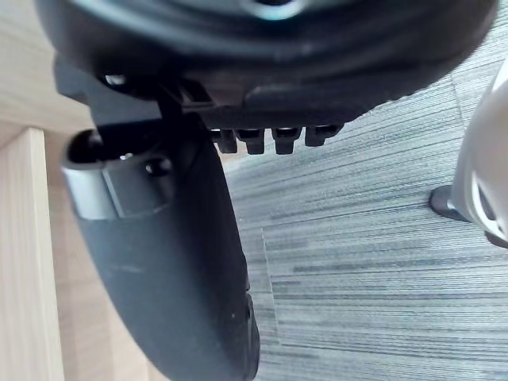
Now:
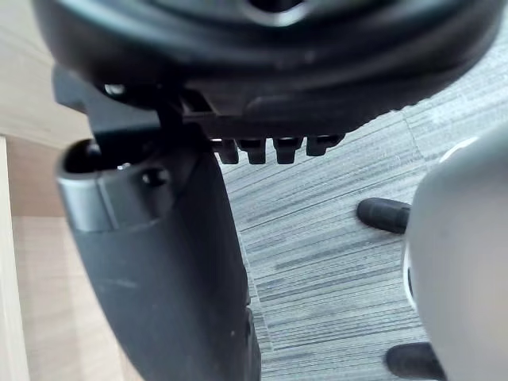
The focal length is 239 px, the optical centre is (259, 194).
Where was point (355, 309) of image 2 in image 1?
[369, 327]
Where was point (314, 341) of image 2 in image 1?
[321, 347]
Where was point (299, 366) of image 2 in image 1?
[303, 365]
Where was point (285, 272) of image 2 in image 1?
[302, 276]
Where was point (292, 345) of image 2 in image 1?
[299, 345]
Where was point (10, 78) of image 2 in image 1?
[45, 77]
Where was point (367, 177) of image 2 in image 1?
[407, 195]
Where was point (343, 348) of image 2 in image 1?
[349, 360]
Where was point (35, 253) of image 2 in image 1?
[72, 222]
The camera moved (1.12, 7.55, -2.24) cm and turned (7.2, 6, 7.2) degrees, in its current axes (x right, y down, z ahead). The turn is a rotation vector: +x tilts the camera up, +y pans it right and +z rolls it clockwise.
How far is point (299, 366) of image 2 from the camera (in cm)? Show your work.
Same point in image 1: (303, 365)
Lens distortion: small
Without the rotation = (303, 365) rotated by (-7.2, -6, -7.2) degrees = (305, 405)
Shift in y = 405 - 366 = 39 px
Pixels from centre = 405 - 194 = 211 px
Depth = (focal length × move down - pixels from centre × move ahead) / shift = (239 × 7.55 - 211 × (-2.24)) / 39 = (1804.45 - (-472.64)) / 39 = 2277.09 / 39 = 58.4 cm
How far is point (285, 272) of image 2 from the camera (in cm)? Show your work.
Same point in image 1: (302, 276)
Lens distortion: small
Without the rotation = (302, 276) rotated by (-7.2, -6, -7.2) degrees = (290, 305)
Shift in y = 305 - 272 = 33 px
Pixels from centre = 305 - 194 = 111 px
Depth = (focal length × move down - pixels from centre × move ahead) / shift = (239 × 7.55 - 111 × (-2.24)) / 33 = (1804.45 - (-248.64)) / 33 = 2053.09 / 33 = 62.2 cm
